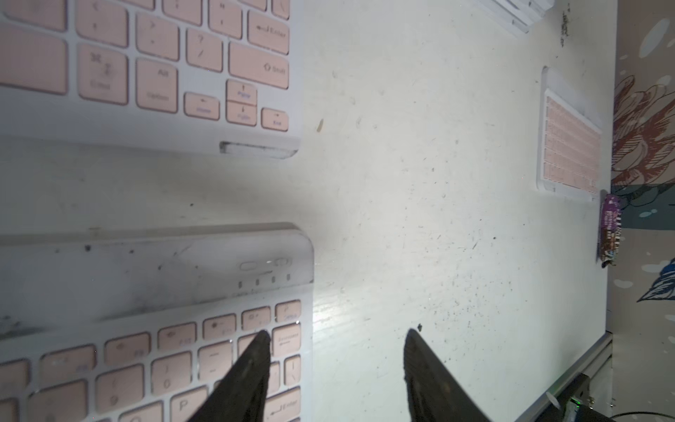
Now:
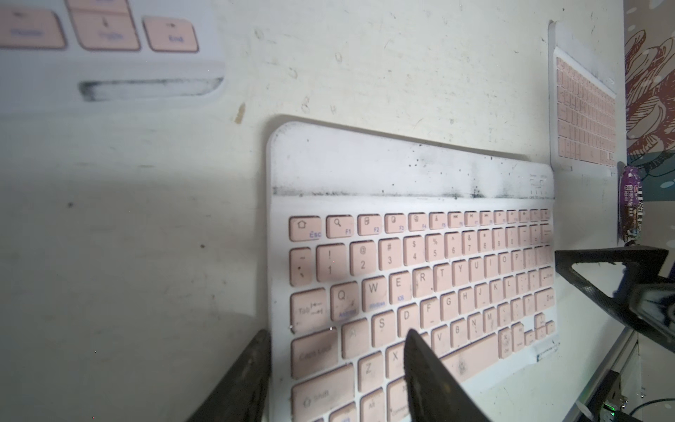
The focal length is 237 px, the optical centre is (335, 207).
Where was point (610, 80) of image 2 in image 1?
[597, 117]
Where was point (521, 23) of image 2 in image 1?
[519, 67]
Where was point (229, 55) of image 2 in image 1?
[317, 88]
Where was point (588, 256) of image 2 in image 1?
moved
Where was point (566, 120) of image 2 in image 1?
[553, 149]
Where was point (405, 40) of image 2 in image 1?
[427, 80]
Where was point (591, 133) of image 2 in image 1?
[575, 162]
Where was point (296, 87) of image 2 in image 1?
[354, 110]
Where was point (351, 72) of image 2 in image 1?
[389, 102]
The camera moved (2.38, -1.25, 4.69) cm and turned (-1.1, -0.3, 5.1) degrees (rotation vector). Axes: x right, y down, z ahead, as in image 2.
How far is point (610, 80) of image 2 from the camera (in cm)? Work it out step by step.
Same point in image 1: (597, 117)
Lens distortion: small, but non-square pixels can throw off triangulation
Depth ≈ 36.1 cm
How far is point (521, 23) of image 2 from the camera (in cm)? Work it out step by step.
Same point in image 1: (519, 67)
Lens distortion: small, but non-square pixels can throw off triangulation
Depth ≈ 21.3 cm
